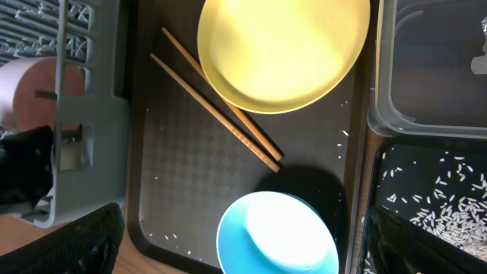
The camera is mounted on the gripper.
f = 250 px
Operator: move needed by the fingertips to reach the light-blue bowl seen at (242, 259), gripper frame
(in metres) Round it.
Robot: Right 0.00 m / down 0.16 m / forward 0.12 m.
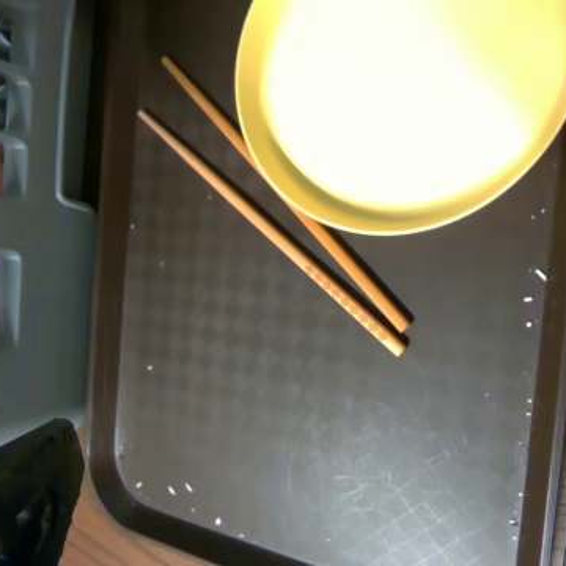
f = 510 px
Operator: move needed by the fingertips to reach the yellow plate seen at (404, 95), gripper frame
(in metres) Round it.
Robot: Right 0.04 m / up 0.05 m / forward 0.22 m.
